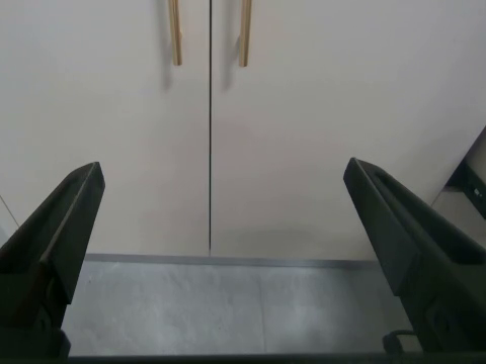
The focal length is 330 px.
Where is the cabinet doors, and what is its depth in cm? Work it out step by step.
Pixel: (314, 120)
Endpoints: (213, 130), (481, 130)
Apparent size = 481 - 213 = 268 px
Real size ≈ 39.6 cm
Depth = focal length * real size / apparent size = 330 * 39.6 / 268 = 48.8 cm
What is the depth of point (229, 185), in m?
0.58
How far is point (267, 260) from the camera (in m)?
0.86
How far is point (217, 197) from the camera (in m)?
0.60
